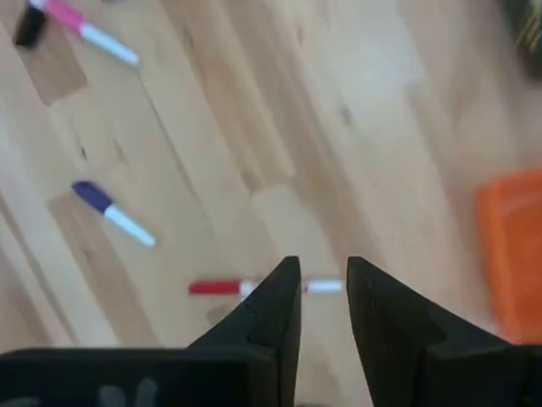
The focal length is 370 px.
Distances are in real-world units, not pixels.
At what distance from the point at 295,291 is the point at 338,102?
24.9 centimetres

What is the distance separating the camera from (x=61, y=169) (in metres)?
0.337

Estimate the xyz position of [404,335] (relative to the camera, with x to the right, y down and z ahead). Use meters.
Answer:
(0.024, 0.023, 0.064)

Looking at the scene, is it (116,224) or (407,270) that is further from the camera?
(116,224)

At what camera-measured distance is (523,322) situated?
30.2cm

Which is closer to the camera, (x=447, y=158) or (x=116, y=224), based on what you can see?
(x=447, y=158)

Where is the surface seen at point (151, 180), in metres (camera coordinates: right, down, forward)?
(-0.105, -0.020, 0.329)

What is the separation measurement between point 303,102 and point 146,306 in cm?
23.4

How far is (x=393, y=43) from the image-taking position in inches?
11.51

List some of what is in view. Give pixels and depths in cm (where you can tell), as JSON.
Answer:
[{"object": "red marker", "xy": [253, 287]}, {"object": "worktop", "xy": [264, 136], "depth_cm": 31.3}]

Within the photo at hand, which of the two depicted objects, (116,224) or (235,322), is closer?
(235,322)

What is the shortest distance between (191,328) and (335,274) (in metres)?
0.144

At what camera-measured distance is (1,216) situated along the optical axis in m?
0.349

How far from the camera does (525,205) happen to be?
0.967 ft

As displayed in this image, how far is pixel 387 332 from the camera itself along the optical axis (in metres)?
0.072

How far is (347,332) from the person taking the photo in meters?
0.328

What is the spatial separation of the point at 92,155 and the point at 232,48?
0.510 ft

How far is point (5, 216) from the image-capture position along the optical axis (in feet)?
1.144
